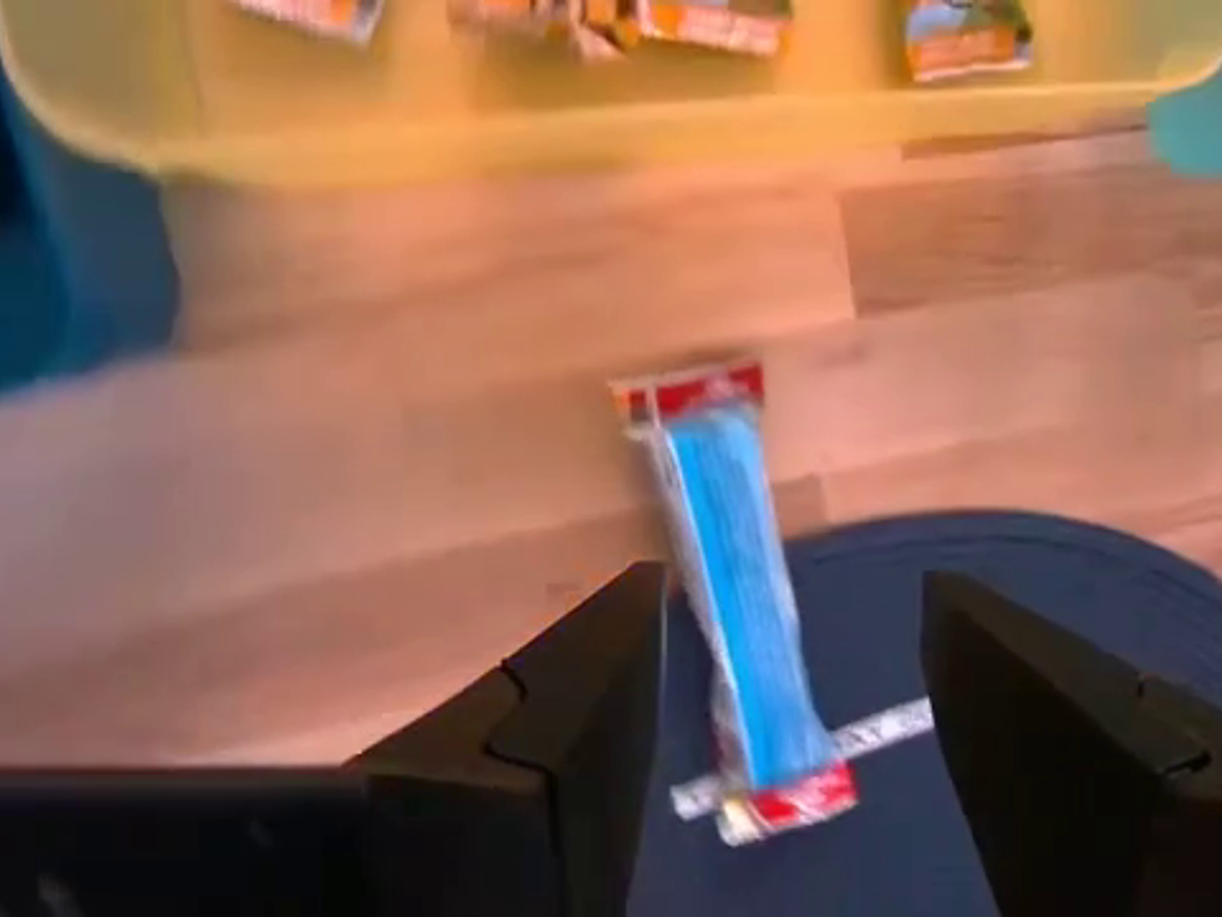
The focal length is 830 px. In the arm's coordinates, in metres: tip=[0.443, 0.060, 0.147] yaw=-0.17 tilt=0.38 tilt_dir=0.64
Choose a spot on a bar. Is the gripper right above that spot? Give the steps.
Bar: at (737, 592)
Where the gripper would land: (645, 496)
Gap right in the image ≈ 0.021 m
Gap up in the image ≈ -0.025 m
Image right, in the arm's axes = (cos(yaw), sin(yaw)) = (cos(-0.17), sin(-0.17)) = (0.986, -0.169)
Image up, in the arm's axes = (-sin(yaw), cos(yaw)) = (0.169, 0.986)
Move = gap right × image right + gap up × image up = 0.021 × (0.986, -0.169) + (-0.025) × (0.169, 0.986) = (0.016, -0.028) m
New position = tip + move = (0.443, 0.060) + (0.016, -0.028) = (0.459, 0.032) m
Length of the move = √(0.016² + (-0.028)²) = 0.032 m
Lined up (within 0.02 m)? 0.032 ≥ 0.02, so no
